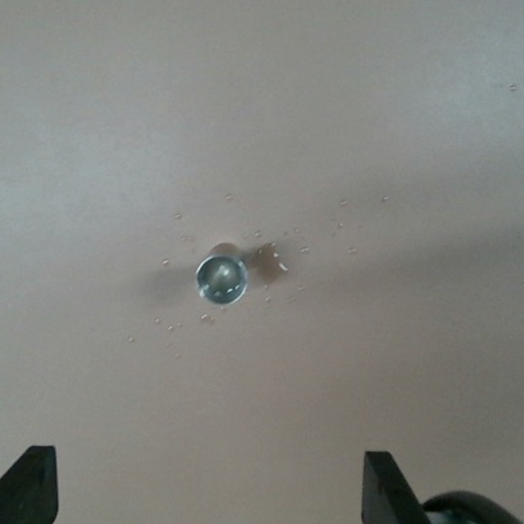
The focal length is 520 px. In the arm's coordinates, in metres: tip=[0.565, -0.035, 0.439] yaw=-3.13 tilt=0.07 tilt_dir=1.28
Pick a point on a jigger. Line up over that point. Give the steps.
Jigger: at (222, 276)
Spot straight below the gripper: (239, 292)
Gap right in the image ~ -0.017 m
Gap up in the image ~ 0.015 m
Image right, in the arm's axes = (cos(yaw), sin(yaw)) = (cos(-3.13), sin(-3.13)) = (-1.000, -0.012)
Image up, in the arm's axes = (-sin(yaw), cos(yaw)) = (0.012, -1.000)
Move = gap right * image right + gap up * image up = -0.017 * (-1.000, -0.012) + 0.015 * (0.012, -1.000) = (0.017, -0.015) m
Target = tip + move = (0.565, -0.035) + (0.017, -0.015) = (0.582, -0.050) m
Distance to move = sqrt(0.017**2 + (-0.015)**2) = 0.023 m
Already lined up (within 0.02 m)? 0.023 >= 0.02, so no
